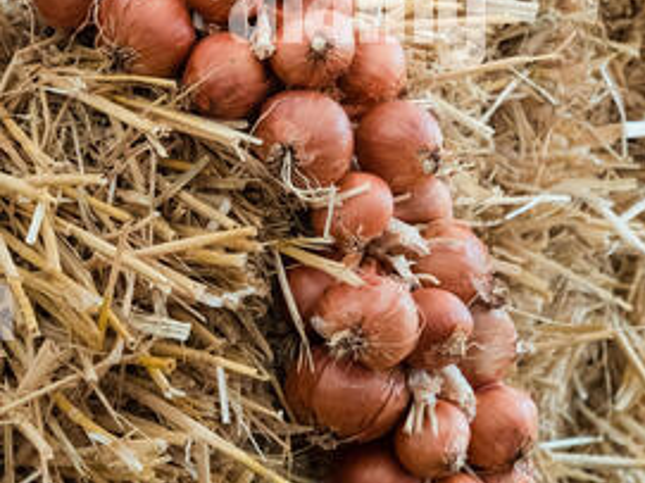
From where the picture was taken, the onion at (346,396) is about 80.5 centimetres away.
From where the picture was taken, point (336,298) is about 80.4 centimetres away.
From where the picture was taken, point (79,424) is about 78.2 centimetres away.
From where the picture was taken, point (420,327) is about 81.2 centimetres away.
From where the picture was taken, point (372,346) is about 79.8 centimetres away.
